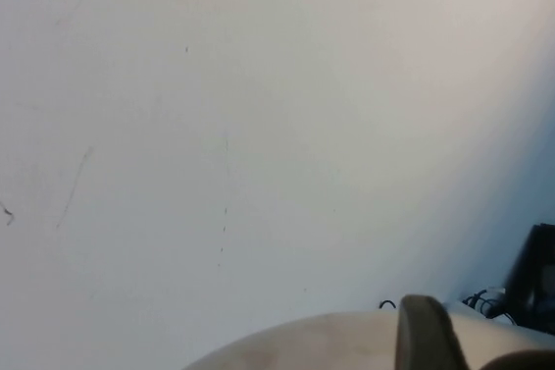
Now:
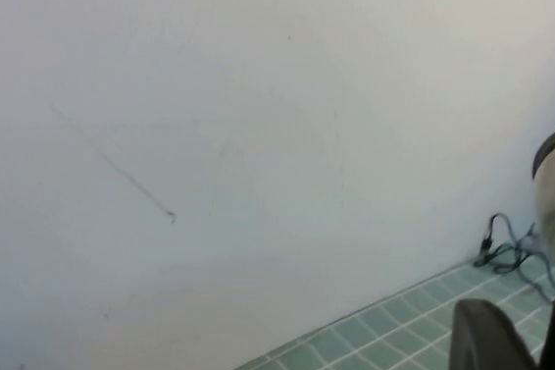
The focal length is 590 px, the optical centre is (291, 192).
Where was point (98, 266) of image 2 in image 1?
out of view
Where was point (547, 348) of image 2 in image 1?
on the gripper
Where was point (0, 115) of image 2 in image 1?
out of view
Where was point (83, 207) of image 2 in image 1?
out of view
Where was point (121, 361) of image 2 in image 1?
out of view
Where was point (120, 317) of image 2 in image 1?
out of view
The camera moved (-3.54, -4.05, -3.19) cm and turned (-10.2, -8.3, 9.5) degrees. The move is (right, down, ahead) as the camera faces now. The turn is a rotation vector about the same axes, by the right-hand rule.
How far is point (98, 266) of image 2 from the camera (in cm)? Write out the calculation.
Same point in image 1: out of view, so can't triangulate
Estimated depth ≈ 43.7 cm
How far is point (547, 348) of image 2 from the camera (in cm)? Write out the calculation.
Same point in image 1: it moves with the camera, so can't triangulate
Estimated depth ≈ 11.3 cm
